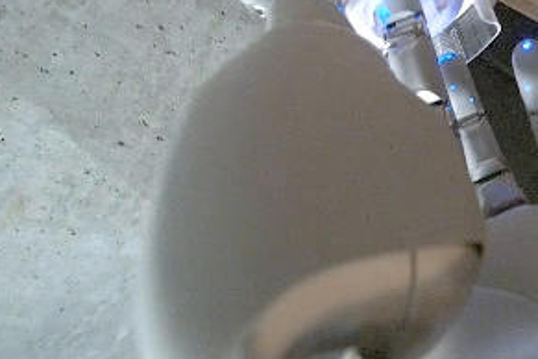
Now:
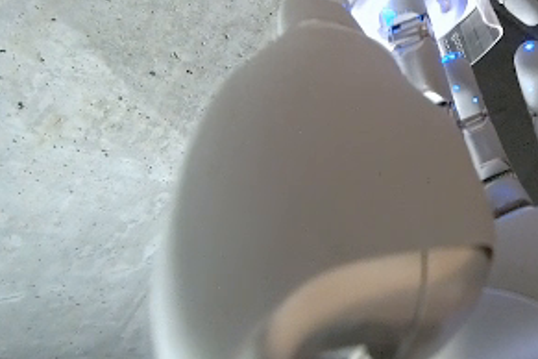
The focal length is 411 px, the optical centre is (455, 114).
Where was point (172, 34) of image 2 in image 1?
[141, 102]
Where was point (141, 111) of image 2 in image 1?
[110, 184]
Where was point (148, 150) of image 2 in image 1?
[119, 224]
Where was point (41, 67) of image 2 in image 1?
[2, 148]
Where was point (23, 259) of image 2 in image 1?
out of view
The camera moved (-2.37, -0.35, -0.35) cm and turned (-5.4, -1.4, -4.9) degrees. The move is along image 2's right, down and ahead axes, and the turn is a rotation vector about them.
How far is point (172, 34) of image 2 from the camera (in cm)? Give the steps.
In image 1: (141, 102)
Lens distortion: small, but non-square pixels can throw off triangulation
Depth by eye: about 70.8 cm
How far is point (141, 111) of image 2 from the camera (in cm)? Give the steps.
In image 1: (110, 184)
Lens distortion: small, but non-square pixels can throw off triangulation
Depth by eye: about 75.2 cm
